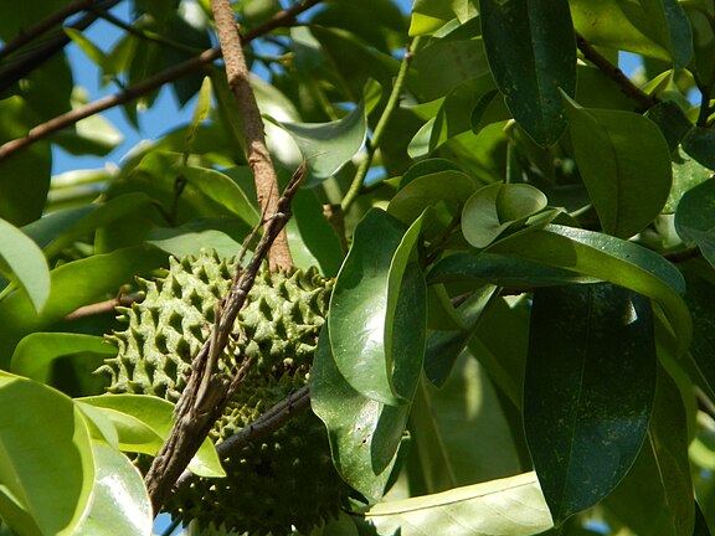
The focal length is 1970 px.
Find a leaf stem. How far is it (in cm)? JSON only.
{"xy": [380, 127], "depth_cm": 103.2}
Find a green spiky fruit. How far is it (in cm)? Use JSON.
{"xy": [271, 376], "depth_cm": 88.1}
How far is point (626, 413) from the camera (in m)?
0.784
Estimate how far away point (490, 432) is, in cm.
103.7
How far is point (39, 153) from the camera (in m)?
1.145
